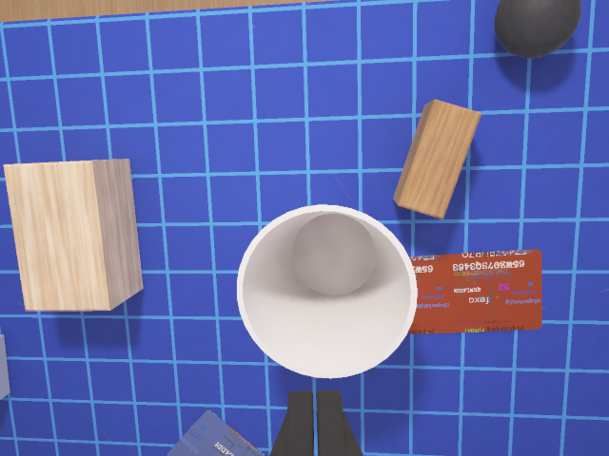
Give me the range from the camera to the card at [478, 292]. I'd estimate 0.308 meters.
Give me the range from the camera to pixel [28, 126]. I'd estimate 0.323 meters.
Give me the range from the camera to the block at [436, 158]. I'd estimate 0.259 meters.
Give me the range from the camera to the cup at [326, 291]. I'd estimate 0.316 meters.
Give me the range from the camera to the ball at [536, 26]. I'd estimate 0.242 meters.
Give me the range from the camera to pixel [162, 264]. I'd estimate 0.330 meters.
